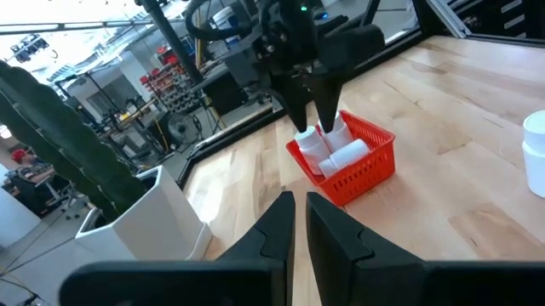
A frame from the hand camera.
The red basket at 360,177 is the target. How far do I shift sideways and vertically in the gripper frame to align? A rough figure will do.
10 cm right, 9 cm down
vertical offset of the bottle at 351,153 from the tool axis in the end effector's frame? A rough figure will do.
7 cm down
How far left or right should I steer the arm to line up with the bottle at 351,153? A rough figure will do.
10 cm right
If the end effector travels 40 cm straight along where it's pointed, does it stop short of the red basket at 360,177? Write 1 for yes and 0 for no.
0
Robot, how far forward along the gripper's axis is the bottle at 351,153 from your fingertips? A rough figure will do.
Roughly 27 cm
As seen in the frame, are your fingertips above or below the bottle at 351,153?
Below
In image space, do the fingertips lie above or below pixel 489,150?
Below
